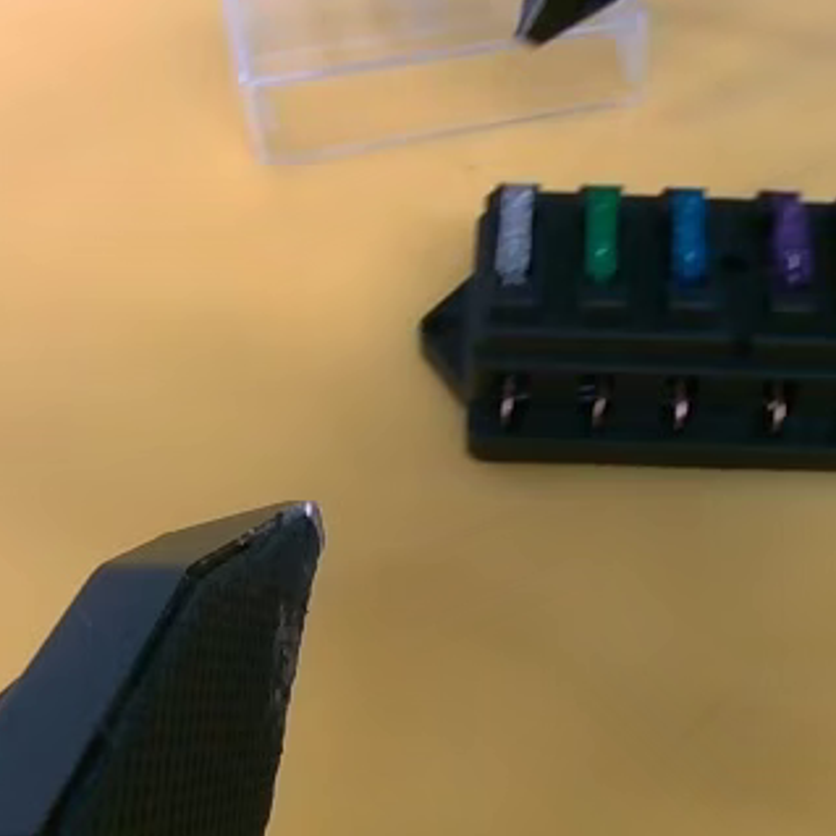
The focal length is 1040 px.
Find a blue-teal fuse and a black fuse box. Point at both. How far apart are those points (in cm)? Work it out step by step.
Blue-teal fuse: pixel (687, 208), depth ≈ 19.4 cm
Black fuse box: pixel (653, 355), depth ≈ 18.8 cm
Difference across the image ≈ 2.9 cm
Depth difference = 19.4 - 18.8 = 0.6 cm
Distance = √(difference across the image² + depth difference²) = √(2.9² + 0.6²) = 3.0 cm
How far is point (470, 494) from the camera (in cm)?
20.5
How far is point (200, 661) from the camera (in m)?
0.073
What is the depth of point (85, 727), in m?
0.061
